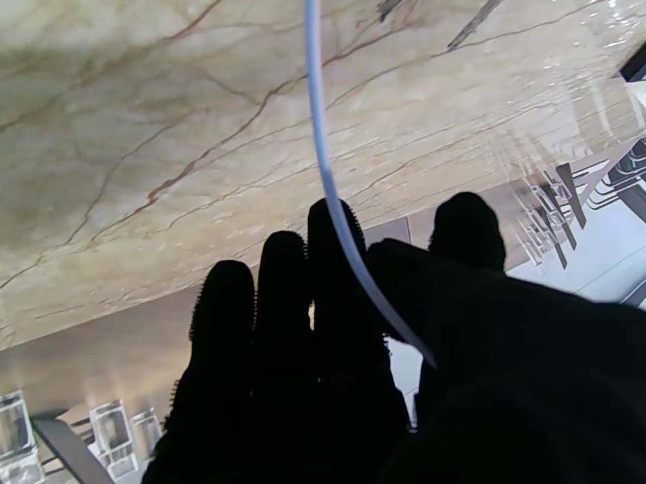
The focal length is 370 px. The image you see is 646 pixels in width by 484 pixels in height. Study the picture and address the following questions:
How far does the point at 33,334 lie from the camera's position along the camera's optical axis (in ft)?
1.118

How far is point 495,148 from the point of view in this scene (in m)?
0.363

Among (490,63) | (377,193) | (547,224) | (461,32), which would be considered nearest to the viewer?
(461,32)

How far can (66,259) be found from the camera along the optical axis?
236 mm

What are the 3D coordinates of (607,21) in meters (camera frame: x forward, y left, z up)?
(0.212, -0.177, 0.137)

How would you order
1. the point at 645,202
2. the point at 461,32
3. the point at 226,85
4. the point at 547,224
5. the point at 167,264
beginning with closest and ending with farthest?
the point at 226,85 < the point at 461,32 < the point at 167,264 < the point at 547,224 < the point at 645,202

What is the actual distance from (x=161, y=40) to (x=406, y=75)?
119 mm

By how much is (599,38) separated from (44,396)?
1.814ft

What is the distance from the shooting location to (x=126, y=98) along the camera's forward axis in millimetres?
138

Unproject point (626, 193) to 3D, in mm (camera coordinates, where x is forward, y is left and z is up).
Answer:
(839, -746, 118)

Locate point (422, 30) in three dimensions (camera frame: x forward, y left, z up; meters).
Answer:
(0.161, -0.045, 0.095)

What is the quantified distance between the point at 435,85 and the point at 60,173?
0.190 meters

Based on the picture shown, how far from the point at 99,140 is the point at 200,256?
0.595 feet

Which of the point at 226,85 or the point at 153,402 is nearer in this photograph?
the point at 226,85

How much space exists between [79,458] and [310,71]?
409mm

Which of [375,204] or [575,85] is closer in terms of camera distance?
[575,85]

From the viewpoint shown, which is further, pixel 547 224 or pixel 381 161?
pixel 547 224

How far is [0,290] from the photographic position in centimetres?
24.0

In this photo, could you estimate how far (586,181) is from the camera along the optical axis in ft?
2.673

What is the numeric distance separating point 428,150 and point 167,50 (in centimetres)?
22.3

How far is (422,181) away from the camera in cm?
37.4

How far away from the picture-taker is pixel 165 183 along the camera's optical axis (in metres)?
0.199

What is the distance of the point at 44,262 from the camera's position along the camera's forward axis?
229 mm
